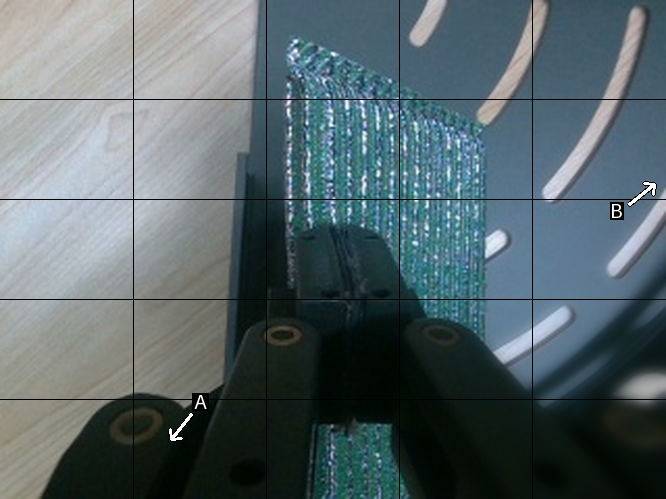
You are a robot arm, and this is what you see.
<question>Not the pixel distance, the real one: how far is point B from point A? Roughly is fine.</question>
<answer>Approximately 21cm.</answer>
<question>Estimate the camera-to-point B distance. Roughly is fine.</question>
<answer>Point B sits about 19cm away.</answer>
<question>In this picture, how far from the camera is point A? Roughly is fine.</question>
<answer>5cm or so.</answer>
